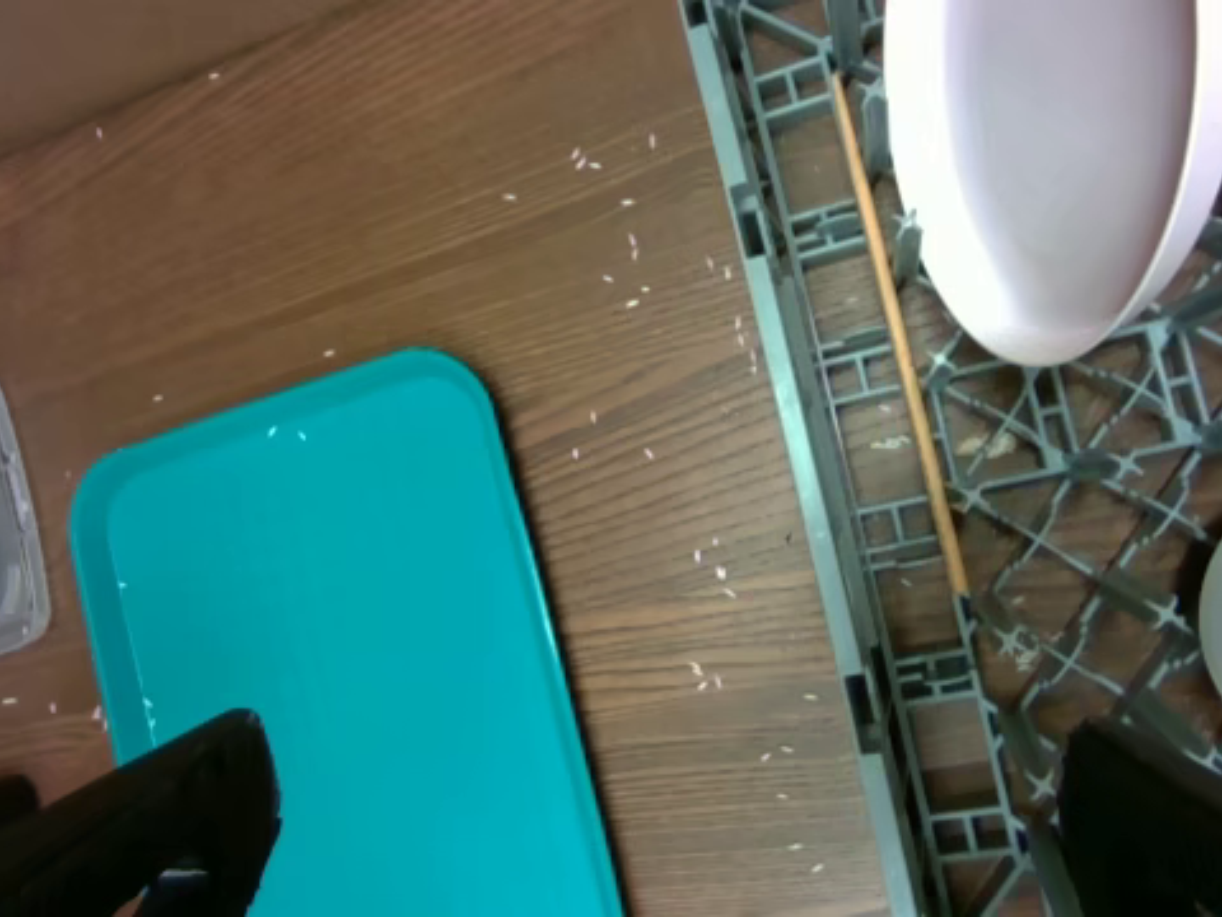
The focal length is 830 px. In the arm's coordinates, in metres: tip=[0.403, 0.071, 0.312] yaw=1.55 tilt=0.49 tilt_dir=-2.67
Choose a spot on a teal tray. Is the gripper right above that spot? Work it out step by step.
Teal tray: pixel (306, 561)
Going straight down, the gripper lands at: (812, 553)
Gap right in the image ≈ -0.299 m
Gap up in the image ≈ -0.027 m
Image right, in the arm's axes = (cos(yaw), sin(yaw)) = (cos(1.55), sin(1.55)) = (0.021, 1.000)
Image up, in the arm's axes = (-sin(yaw), cos(yaw)) = (-1.000, 0.021)
Move = gap right × image right + gap up × image up = -0.299 × (0.021, 1.000) + (-0.027) × (-1.000, 0.021) = (0.021, -0.300) m
Goal = tip + move = (0.403, 0.071) + (0.021, -0.300) = (0.424, -0.229) m
Distance to move = √(0.021² + (-0.300)²) = 0.301 m
Lined up (within 0.02 m)? 0.301 ≥ 0.02, so no
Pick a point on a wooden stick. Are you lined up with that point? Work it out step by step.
Wooden stick: pixel (838, 90)
Going straight down, the gripper lands at: (812, 553)
Gap right in the image ≈ 0.005 m
Gap up in the image ≈ 0.205 m
Image right, in the arm's axes = (cos(yaw), sin(yaw)) = (cos(1.55), sin(1.55)) = (0.021, 1.000)
Image up, in the arm's axes = (-sin(yaw), cos(yaw)) = (-1.000, 0.021)
Move = gap right × image right + gap up × image up = 0.005 × (0.021, 1.000) + 0.205 × (-1.000, 0.021) = (-0.205, 0.009) m
Goal = tip + move = (0.403, 0.071) + (-0.205, 0.009) = (0.198, 0.080) m
Distance to move = √((-0.205)² + 0.009²) = 0.205 m
Lined up (within 0.02 m)? 0.205 ≥ 0.02, so no
